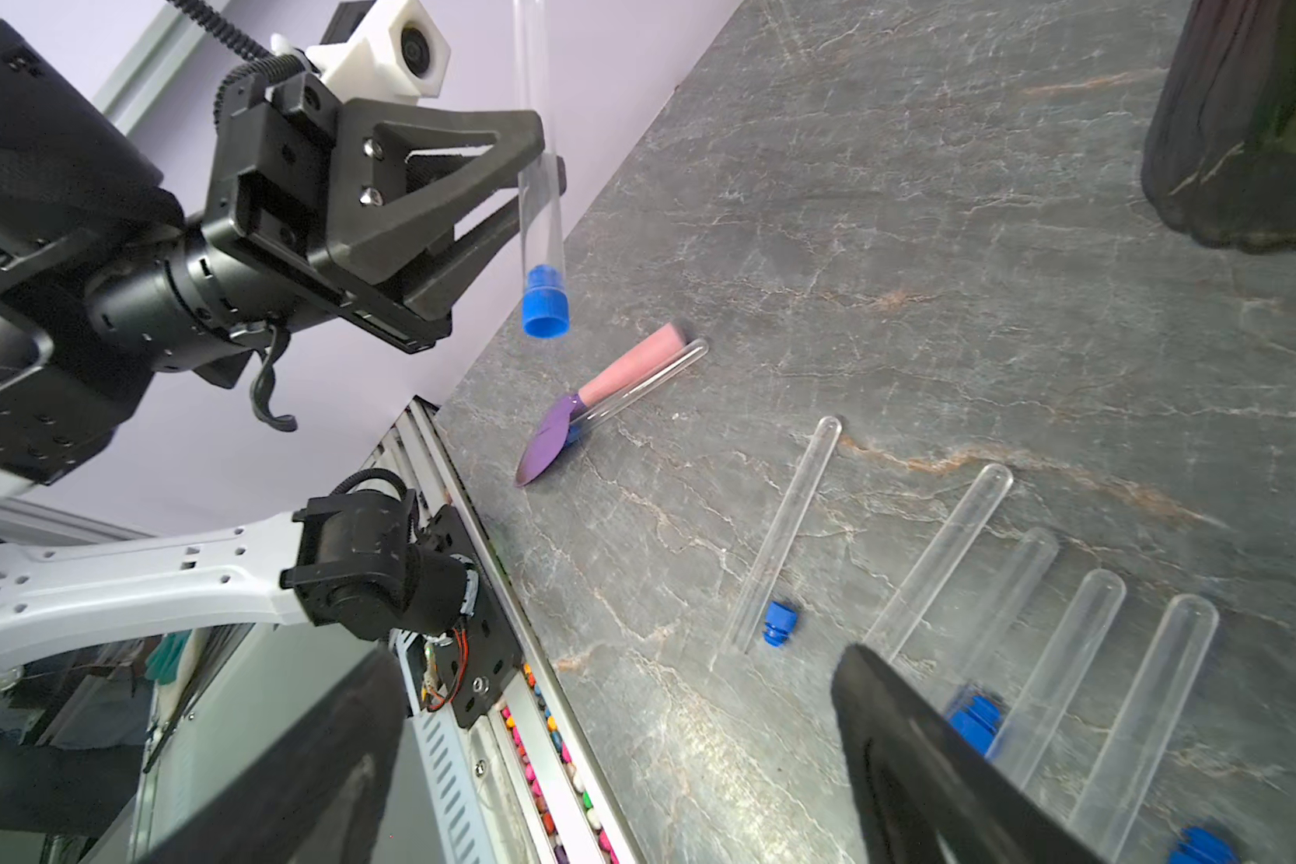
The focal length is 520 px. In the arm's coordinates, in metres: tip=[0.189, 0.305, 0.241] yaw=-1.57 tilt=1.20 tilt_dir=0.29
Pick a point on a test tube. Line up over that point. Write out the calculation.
Test tube: at (899, 619)
Spot straight below the gripper: (909, 759)
Gap right in the picture ≈ 0.012 m
Gap up in the picture ≈ 0.056 m
Picture right, in the arm's axes = (cos(yaw), sin(yaw)) = (cos(-1.57), sin(-1.57)) = (0.001, -1.000)
Picture up, in the arm's axes = (-sin(yaw), cos(yaw)) = (1.000, 0.001)
Move = gap right · picture right + gap up · picture up = 0.012 · (0.001, -1.000) + 0.056 · (1.000, 0.001) = (0.056, -0.012) m
Target = tip + move = (0.189, 0.305) + (0.056, -0.012) = (0.245, 0.293) m
Length of the move = √(0.056² + (-0.012)²) = 0.057 m
Lined up to begin with (within 0.02 m)? 0.057 ≥ 0.02, so no
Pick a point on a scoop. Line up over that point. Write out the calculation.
Scoop: at (660, 347)
Spot straight below the gripper: (909, 759)
Gap right in the picture ≈ -0.108 m
Gap up in the picture ≈ 0.270 m
Picture right, in the arm's axes = (cos(yaw), sin(yaw)) = (cos(-1.57), sin(-1.57)) = (0.001, -1.000)
Picture up, in the arm's axes = (-sin(yaw), cos(yaw)) = (1.000, 0.001)
Move = gap right · picture right + gap up · picture up = -0.108 · (0.001, -1.000) + 0.270 · (1.000, 0.001) = (0.270, 0.108) m
Target = tip + move = (0.189, 0.305) + (0.270, 0.108) = (0.459, 0.413) m
Length of the move = √(0.270² + 0.108²) = 0.291 m
Lined up to begin with (within 0.02 m)? 0.291 ≥ 0.02, so no
